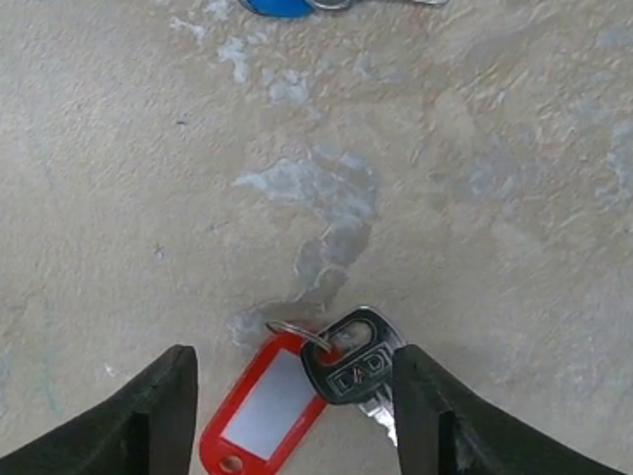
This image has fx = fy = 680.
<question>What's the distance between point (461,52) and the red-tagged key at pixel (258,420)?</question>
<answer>101 mm</answer>
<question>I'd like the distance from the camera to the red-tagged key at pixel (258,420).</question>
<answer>172 mm</answer>
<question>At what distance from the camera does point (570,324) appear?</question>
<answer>162 mm</answer>
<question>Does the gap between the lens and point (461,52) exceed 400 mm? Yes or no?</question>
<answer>no</answer>
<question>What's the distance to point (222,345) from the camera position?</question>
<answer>170 mm</answer>
